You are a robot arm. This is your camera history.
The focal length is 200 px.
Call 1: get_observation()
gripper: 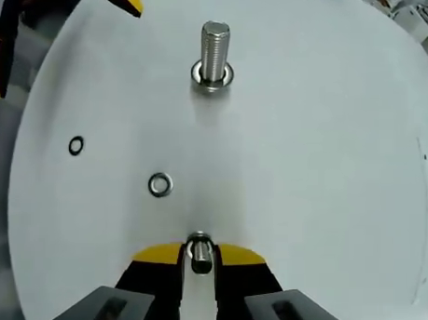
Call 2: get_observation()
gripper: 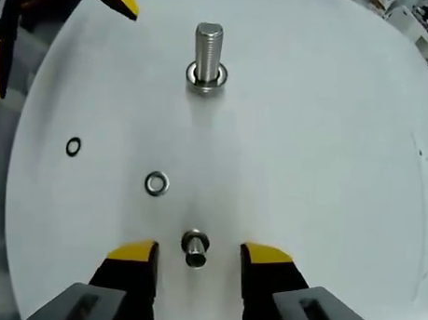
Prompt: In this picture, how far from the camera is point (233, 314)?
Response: It's 12.4 cm away.

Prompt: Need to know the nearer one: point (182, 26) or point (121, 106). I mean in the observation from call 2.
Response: Looks like point (121, 106).

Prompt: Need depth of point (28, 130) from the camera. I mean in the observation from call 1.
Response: Roughly 14.9 cm.

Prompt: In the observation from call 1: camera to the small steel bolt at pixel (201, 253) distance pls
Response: 12.6 cm or so.

